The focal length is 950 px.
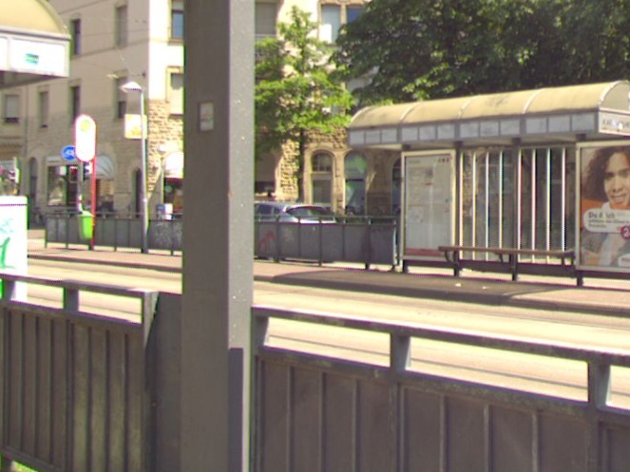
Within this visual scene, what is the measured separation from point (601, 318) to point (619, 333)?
106 cm

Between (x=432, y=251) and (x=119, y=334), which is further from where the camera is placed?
(x=432, y=251)

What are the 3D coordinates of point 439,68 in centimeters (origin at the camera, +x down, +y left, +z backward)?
(-495, -379, -2856)

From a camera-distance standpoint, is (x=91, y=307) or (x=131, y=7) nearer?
(x=91, y=307)

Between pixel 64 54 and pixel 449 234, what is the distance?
9.22 metres

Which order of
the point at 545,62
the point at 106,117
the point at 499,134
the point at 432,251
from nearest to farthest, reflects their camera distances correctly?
the point at 499,134 < the point at 432,251 < the point at 545,62 < the point at 106,117

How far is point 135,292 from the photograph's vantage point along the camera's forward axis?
16219 mm

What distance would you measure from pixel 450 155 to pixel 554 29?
47.0 feet

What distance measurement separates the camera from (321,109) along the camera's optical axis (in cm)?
4089

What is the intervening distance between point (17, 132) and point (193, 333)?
4856cm

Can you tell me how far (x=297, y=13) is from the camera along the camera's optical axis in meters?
41.9

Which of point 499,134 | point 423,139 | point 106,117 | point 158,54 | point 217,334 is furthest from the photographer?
point 106,117

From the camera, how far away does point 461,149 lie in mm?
15732

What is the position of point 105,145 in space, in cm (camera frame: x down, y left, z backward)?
(-438, 998, -4885)

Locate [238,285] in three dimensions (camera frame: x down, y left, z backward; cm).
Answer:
(82, 129, -1734)

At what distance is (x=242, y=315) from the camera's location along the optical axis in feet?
41.3

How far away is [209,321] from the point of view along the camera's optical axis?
39.2 ft

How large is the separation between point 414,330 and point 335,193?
1399 inches

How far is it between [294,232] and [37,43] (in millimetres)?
12142

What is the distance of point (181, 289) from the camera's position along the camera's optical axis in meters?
16.7

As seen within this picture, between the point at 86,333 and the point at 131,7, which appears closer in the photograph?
the point at 86,333

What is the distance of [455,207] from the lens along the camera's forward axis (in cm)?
1582

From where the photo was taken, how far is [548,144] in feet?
46.8
